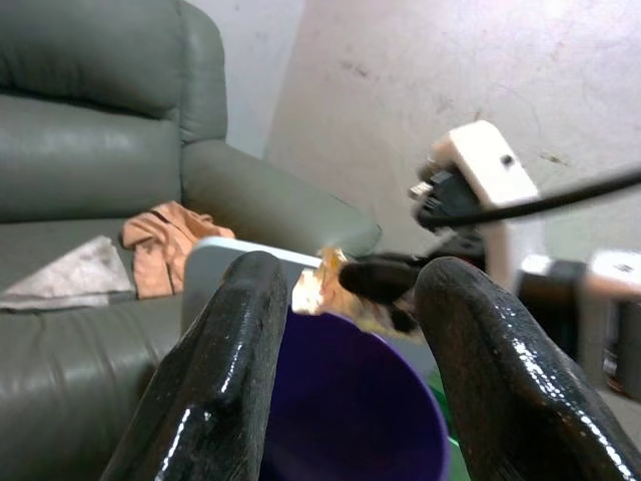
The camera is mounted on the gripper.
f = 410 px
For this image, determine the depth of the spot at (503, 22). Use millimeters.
974 millimeters.

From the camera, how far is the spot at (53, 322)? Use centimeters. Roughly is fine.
56 centimeters.

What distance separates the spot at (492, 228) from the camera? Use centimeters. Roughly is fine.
16 centimeters.

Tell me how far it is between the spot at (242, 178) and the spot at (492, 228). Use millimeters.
835 millimeters.

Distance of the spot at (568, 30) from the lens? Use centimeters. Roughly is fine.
89 centimeters.

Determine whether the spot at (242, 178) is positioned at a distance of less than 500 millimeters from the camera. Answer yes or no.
No.

